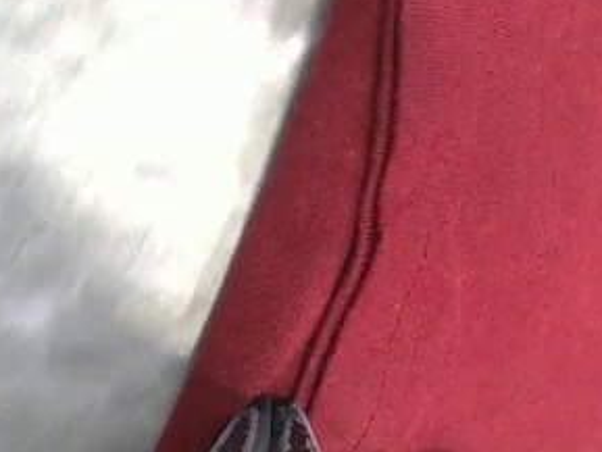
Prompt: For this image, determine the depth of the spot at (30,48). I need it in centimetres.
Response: Estimated at 10.3 centimetres.

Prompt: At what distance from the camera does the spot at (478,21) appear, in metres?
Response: The camera is 0.140 metres from the spot at (478,21).

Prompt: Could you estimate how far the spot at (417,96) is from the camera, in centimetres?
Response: 13.8 centimetres, roughly.

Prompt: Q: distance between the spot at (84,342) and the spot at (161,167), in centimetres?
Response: 2.9 centimetres or so.

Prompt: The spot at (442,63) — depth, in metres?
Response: Roughly 0.139 metres from the viewpoint.

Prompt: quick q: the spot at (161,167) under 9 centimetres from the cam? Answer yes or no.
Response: No.

